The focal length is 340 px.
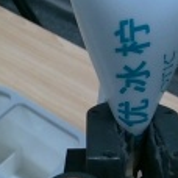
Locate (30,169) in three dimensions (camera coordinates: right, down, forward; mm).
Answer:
(-63, 87, 364)

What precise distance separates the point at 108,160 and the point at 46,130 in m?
0.24

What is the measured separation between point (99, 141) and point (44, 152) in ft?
0.86

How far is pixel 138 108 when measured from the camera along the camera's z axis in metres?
0.08

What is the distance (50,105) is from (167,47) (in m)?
0.40

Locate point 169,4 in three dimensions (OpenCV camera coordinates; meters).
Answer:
(0.016, -0.016, 0.066)

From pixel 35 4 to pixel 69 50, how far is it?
4.297ft

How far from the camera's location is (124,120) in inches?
3.48

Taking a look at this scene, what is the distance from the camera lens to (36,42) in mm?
556

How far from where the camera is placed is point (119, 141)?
0.271 ft

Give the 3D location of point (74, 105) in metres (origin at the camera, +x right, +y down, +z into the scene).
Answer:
(-0.020, 0.023, 0.467)

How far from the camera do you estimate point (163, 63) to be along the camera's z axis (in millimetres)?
74

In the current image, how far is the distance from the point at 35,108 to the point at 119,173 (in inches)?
9.34

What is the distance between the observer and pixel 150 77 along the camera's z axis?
77 millimetres

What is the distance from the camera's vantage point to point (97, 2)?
0.219 ft

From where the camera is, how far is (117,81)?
7.9cm

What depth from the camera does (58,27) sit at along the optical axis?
5.452ft
